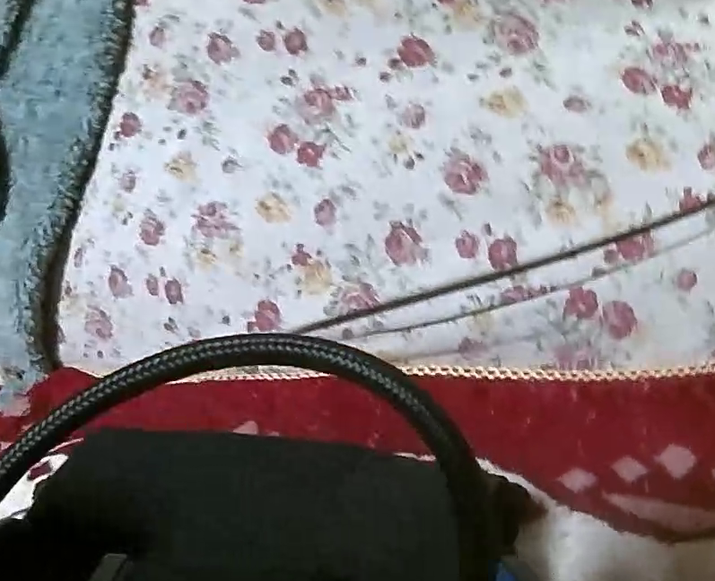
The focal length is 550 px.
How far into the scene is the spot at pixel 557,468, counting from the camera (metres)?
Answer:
0.258 metres, roughly.
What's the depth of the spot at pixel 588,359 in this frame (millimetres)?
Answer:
That's 330 millimetres.
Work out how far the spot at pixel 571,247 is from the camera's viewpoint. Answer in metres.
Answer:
About 0.313 metres.
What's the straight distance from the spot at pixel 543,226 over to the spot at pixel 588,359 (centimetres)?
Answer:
Around 8.9 centimetres, point to point.
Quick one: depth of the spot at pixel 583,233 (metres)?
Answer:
Depth: 0.311 metres.
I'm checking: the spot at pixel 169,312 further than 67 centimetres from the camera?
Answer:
No
